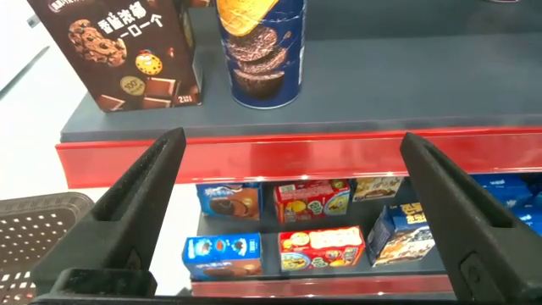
Point (122, 107) lies at roughly 8 inches from the camera.
Point (514, 113) lies at roughly 8 inches from the camera.
Point (25, 241) lies at roughly 9 inches from the camera.
Point (380, 86) lies at roughly 9 inches from the camera.
Point (179, 96) lies at roughly 8 inches from the camera.
Point (401, 254) lies at roughly 18 inches from the camera.
